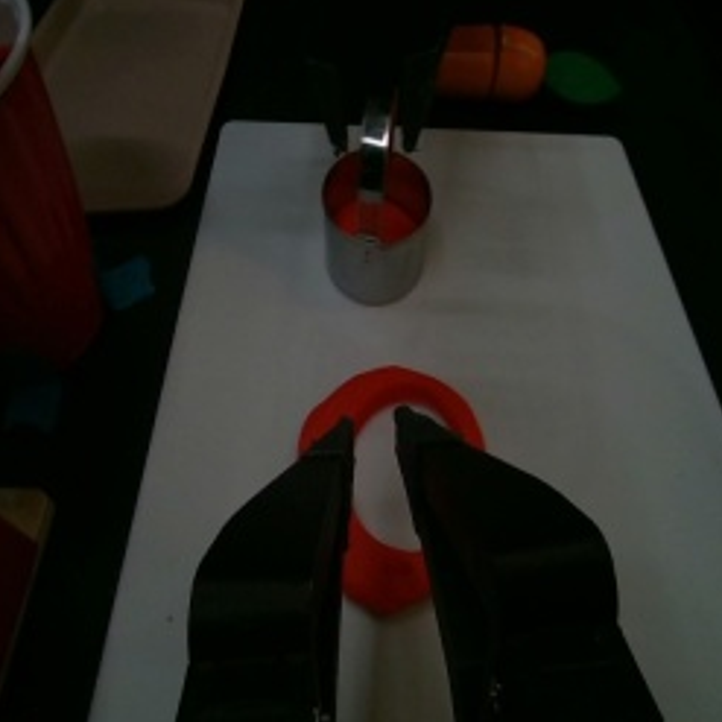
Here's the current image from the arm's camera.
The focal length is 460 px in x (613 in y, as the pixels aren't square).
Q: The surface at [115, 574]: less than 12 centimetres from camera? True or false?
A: False.
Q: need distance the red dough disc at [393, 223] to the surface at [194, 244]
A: 11.7 centimetres.
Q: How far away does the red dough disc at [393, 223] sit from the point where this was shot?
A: 25.1 centimetres.
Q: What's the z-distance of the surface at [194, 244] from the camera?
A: 26.7 centimetres.
